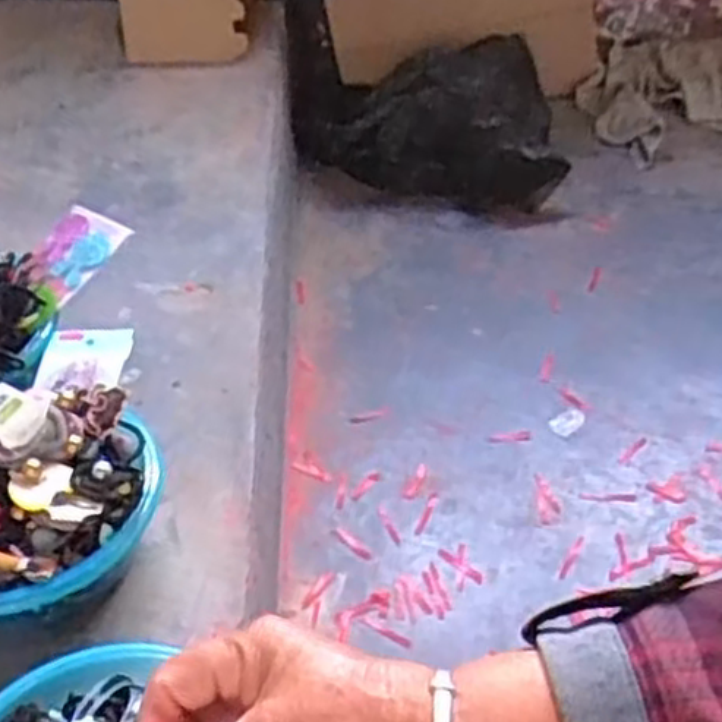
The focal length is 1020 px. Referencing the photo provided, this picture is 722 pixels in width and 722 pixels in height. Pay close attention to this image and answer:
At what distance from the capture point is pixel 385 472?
1.16 meters

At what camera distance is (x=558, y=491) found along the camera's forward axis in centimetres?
112.4

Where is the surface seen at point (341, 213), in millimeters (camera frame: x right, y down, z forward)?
(-29, -227, 1587)

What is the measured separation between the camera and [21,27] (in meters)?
1.70

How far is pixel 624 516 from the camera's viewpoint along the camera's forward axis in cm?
109.2

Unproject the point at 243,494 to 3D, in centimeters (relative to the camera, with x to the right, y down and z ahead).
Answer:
(-10.3, 11.7, 89.1)

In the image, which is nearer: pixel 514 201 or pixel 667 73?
pixel 514 201

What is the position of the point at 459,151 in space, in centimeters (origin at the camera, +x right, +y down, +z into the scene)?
(14.8, -31.5, 155.5)

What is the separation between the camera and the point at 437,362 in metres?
1.30

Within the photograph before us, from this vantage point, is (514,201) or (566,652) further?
(514,201)

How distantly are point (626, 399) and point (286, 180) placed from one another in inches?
22.76

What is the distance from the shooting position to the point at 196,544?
84.9cm

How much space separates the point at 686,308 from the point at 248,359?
630 millimetres

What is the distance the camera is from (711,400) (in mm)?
1216

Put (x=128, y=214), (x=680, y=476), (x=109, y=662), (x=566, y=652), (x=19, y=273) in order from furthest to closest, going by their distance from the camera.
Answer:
(x=128, y=214) > (x=680, y=476) > (x=19, y=273) > (x=109, y=662) > (x=566, y=652)

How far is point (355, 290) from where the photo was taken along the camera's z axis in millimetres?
1449

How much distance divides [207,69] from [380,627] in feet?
3.06

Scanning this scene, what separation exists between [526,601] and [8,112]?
3.432 ft

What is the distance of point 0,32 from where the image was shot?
1.69m

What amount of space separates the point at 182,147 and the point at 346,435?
46.1 centimetres

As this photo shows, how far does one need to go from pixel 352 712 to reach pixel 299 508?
799 millimetres

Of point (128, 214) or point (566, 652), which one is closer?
point (566, 652)

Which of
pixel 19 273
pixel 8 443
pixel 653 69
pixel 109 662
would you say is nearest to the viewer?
pixel 109 662
